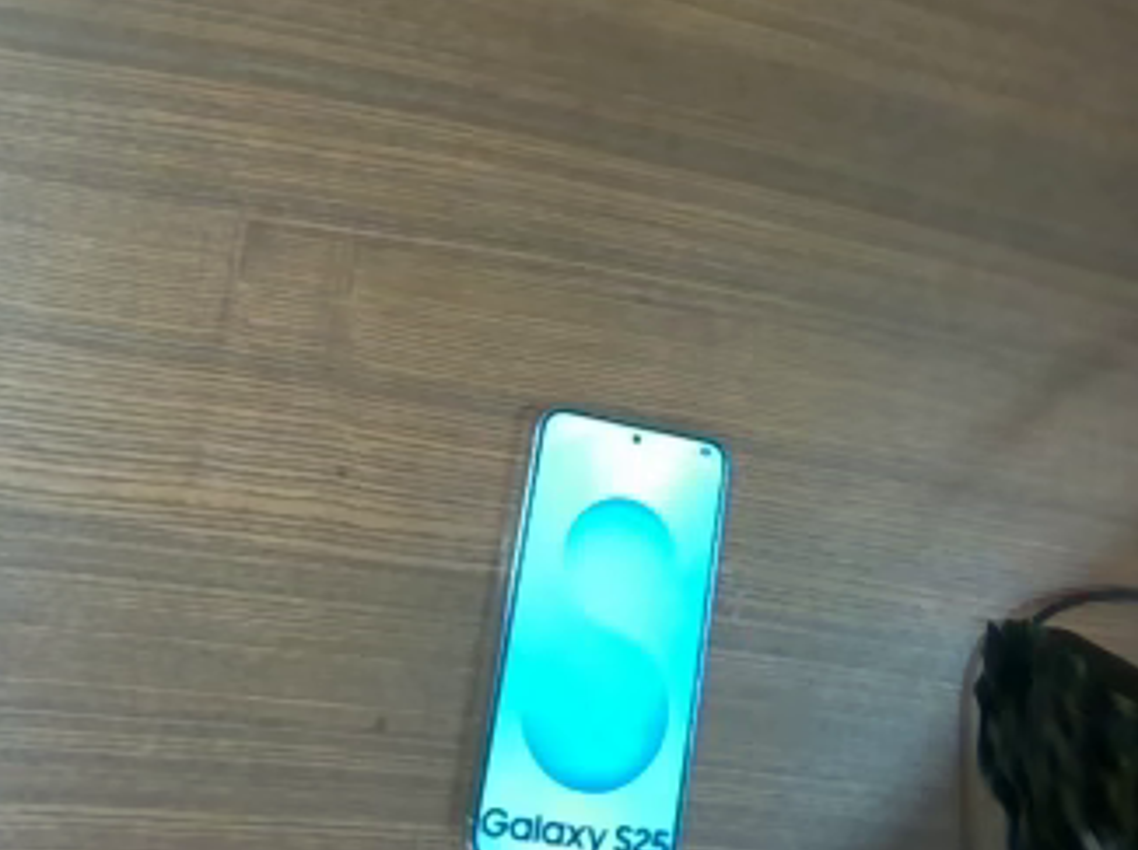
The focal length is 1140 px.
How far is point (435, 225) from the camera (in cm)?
39.5
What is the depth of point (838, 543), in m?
0.41
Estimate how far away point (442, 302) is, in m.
0.39
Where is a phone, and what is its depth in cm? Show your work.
Position in the image: (618, 554)
Edges: (503, 633), (700, 665)
Size in the image = √((700 − 503)² + (665 − 633)²) = 200 px
True size ≈ 6.8 cm
Depth = focal length × true size / size in the image = 1140 × 6.8 / 200 = 38.8 cm
